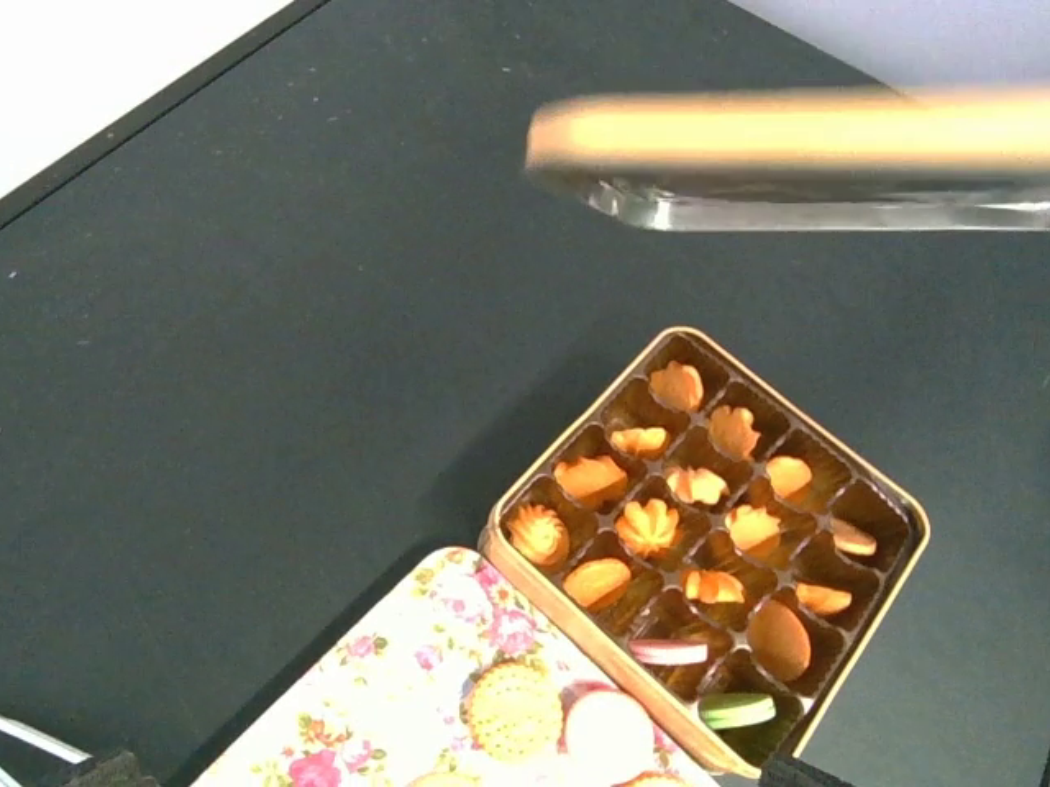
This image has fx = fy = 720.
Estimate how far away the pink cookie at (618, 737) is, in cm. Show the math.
True span ~ 4.5 cm
Endpoints: (565, 737), (653, 737)
Span in pixels = 653 - 565 = 88 px
Depth = focal length * true span / span in pixels = 720 * 4.5 / 88 = 36.8 cm
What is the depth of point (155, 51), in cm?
53.7
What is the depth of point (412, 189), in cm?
52.2
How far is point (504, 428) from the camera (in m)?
0.45
